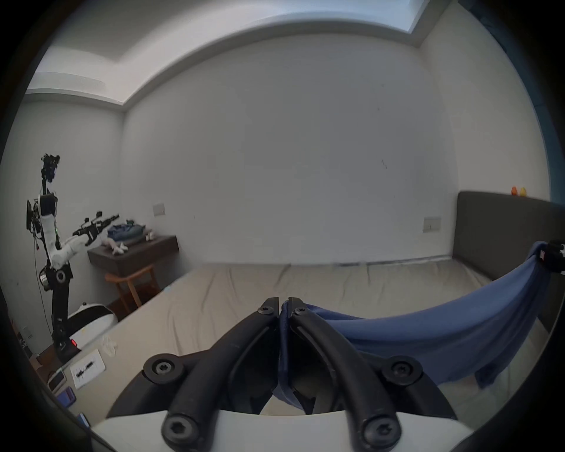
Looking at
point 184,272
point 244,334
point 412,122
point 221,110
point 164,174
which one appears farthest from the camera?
point 184,272

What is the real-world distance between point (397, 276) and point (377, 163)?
69.8cm

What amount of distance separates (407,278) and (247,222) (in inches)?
42.08

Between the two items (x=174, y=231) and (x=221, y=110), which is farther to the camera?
(x=174, y=231)

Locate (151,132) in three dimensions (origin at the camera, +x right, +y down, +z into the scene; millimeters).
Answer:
(-1273, -915, 1121)

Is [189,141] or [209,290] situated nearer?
[209,290]

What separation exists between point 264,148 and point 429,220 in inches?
48.93

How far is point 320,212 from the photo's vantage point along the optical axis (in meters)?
1.020

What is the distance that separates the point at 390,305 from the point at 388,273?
1.049ft

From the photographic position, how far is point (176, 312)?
0.636 m

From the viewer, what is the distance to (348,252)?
1.041 m

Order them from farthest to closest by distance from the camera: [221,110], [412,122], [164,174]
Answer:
[164,174] > [221,110] > [412,122]

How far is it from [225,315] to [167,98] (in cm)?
185.7

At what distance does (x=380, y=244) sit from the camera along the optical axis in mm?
991

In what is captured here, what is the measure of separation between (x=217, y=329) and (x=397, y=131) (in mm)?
1469

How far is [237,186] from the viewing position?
1.080 meters

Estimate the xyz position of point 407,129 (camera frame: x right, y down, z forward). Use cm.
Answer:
(83.5, -65.6, 78.9)

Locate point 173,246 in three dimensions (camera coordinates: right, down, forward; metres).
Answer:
(-0.941, 0.171, 1.245)

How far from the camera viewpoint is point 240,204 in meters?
1.103

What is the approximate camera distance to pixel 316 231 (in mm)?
1051

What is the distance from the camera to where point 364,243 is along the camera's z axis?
1010mm

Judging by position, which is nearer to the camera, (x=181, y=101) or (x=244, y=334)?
(x=244, y=334)

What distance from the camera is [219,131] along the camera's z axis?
3.345 ft
